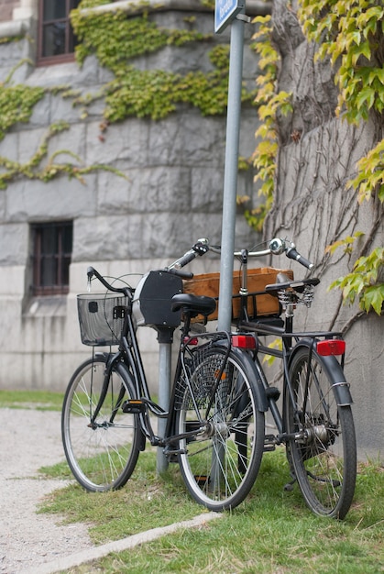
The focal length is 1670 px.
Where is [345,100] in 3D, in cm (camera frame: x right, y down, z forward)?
(98, -119, 1066)

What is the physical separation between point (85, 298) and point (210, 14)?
12764 millimetres

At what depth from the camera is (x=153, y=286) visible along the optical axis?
31.2ft

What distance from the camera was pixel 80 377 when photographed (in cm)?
1038

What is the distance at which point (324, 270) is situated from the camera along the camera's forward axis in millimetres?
11531

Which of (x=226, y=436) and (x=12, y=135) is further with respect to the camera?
(x=12, y=135)

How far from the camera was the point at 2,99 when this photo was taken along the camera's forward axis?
24141mm

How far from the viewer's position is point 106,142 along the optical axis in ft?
74.3

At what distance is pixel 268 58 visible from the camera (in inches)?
555

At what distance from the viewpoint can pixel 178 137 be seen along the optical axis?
2191cm

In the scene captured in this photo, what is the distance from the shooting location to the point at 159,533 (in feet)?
24.0

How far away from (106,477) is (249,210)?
1199 cm

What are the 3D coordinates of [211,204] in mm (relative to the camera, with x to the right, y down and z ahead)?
(251, -1084, 21844)

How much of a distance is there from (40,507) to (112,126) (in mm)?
13563

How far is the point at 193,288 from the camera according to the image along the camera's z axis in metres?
9.62

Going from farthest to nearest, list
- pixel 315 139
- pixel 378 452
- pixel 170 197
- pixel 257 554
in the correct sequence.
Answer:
pixel 170 197 → pixel 315 139 → pixel 378 452 → pixel 257 554

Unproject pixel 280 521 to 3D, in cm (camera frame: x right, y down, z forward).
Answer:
(39, 104, 742)

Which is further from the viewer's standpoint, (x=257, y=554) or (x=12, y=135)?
(x=12, y=135)

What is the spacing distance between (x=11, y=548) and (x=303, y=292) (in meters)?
1.91

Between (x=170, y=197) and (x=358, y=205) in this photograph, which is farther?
(x=170, y=197)

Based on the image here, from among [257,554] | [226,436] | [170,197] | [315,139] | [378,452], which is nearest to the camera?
[257,554]

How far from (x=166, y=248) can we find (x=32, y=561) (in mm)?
14342

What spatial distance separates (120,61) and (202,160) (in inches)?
73.8
